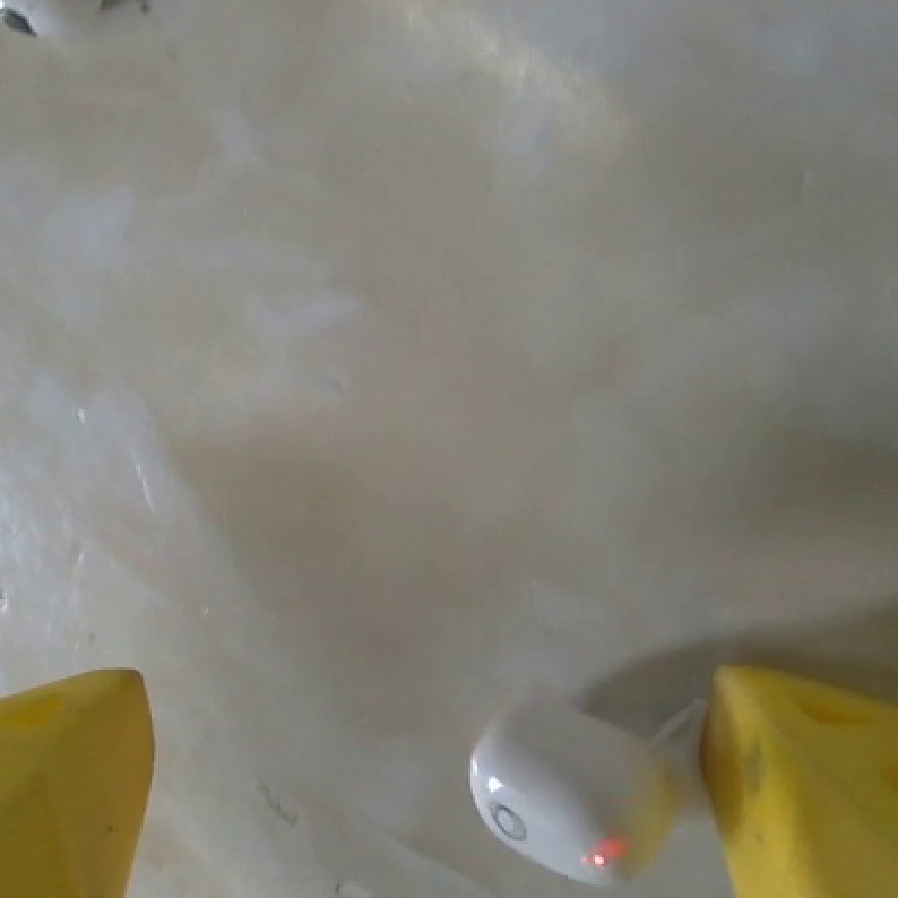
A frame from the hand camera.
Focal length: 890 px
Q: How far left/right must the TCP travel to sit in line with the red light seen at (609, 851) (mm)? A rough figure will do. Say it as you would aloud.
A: Eighteen millimetres right
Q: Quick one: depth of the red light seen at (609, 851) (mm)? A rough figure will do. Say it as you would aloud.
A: Eighty-nine millimetres
